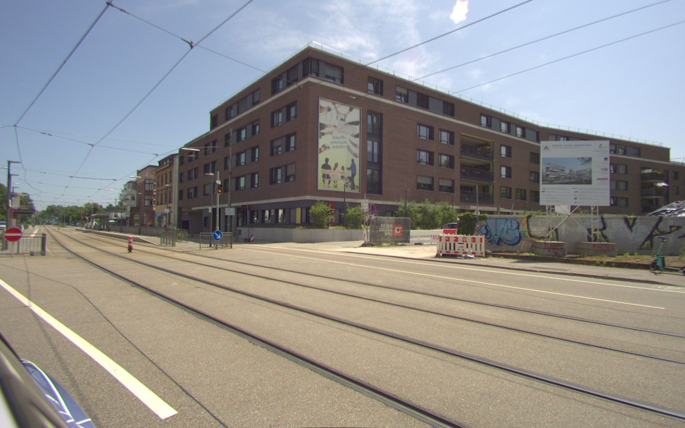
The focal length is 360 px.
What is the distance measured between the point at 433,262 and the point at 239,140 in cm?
3412

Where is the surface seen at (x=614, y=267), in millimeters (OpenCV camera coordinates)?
(10620, 2042, 13643)

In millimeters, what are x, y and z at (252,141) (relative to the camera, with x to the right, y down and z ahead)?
(-9695, -7915, 40595)

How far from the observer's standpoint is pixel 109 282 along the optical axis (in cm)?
905

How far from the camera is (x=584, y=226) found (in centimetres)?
1755

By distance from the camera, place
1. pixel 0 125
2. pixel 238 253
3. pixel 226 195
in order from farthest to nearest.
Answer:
pixel 226 195
pixel 0 125
pixel 238 253

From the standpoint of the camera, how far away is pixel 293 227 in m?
31.7

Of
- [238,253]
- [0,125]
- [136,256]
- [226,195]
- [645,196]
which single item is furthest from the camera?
[645,196]

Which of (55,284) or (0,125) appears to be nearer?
(55,284)

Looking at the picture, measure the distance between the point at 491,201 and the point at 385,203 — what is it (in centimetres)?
1985

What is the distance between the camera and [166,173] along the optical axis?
68.9m

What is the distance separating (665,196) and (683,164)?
12.7m

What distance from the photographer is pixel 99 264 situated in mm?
13017

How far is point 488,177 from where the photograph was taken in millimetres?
47971

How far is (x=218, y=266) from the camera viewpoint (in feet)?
42.5

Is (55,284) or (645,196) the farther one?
(645,196)

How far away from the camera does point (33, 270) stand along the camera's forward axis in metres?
10.8

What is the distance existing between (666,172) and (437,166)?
59541 millimetres

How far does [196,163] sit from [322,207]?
108ft

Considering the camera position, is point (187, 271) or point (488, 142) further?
point (488, 142)

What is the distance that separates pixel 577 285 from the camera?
9548 millimetres

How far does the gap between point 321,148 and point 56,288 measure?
26.5 meters

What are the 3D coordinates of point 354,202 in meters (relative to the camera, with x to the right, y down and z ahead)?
(1.67, -0.98, 34.82)
